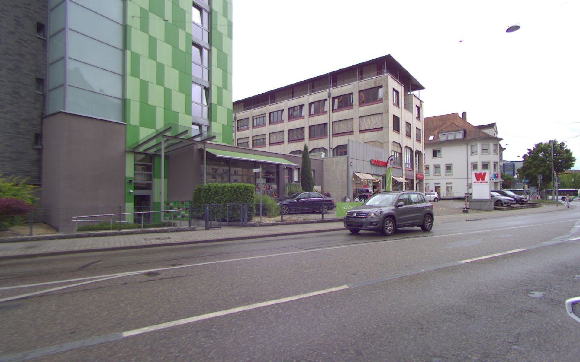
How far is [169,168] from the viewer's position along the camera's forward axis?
17913 millimetres

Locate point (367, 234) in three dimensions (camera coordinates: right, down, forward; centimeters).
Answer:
(267, 174, 1059)

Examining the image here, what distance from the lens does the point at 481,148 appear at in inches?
2165

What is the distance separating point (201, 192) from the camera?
16.0m

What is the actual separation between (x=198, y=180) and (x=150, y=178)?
2726 millimetres

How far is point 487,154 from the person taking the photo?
54.5 metres

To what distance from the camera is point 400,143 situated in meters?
36.3

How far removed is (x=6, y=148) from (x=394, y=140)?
3326 centimetres

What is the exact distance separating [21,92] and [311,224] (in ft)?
48.5

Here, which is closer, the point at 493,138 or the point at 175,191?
the point at 175,191

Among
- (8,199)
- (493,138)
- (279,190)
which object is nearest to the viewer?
(8,199)

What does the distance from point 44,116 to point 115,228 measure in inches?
267

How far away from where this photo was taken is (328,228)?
41.3ft

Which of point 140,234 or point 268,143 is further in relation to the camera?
point 268,143

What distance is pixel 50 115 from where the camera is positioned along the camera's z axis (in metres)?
13.9

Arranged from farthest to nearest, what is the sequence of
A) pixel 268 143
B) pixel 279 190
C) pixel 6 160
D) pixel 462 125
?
pixel 462 125 > pixel 268 143 > pixel 279 190 > pixel 6 160

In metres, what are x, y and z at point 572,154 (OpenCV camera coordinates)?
(47.55, -4.75, 50.52)

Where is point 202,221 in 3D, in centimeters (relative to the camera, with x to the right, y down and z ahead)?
(-469, 195, 1561)

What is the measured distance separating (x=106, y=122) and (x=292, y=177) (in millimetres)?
13532

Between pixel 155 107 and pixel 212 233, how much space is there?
10.4 m

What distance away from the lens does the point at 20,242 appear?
8998 millimetres

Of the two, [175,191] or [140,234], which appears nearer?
[140,234]

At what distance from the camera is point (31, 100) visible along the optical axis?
14239mm
